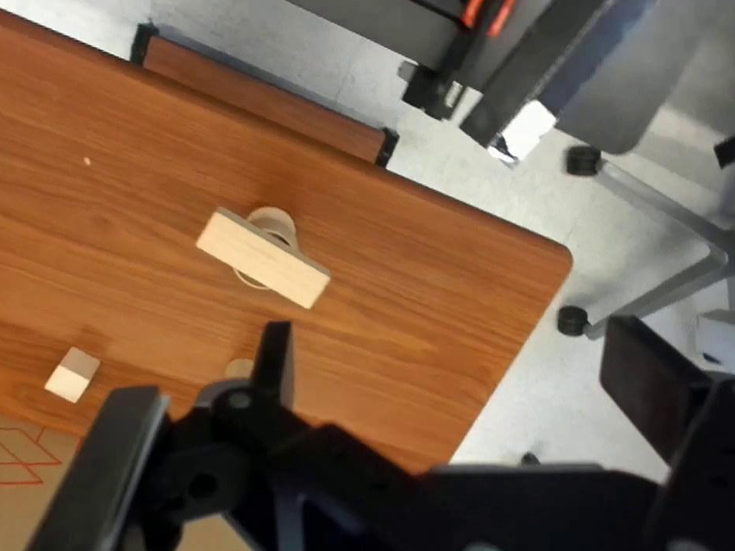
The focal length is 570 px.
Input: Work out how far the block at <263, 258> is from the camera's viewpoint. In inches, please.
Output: 15.1in
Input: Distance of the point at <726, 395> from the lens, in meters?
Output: 0.119m
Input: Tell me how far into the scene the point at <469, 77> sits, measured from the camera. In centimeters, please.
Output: 41.7cm
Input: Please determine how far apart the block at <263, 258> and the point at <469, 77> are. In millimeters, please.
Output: 198mm
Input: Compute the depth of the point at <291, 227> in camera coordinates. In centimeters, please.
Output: 44.5cm
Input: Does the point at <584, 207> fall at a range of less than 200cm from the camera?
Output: yep
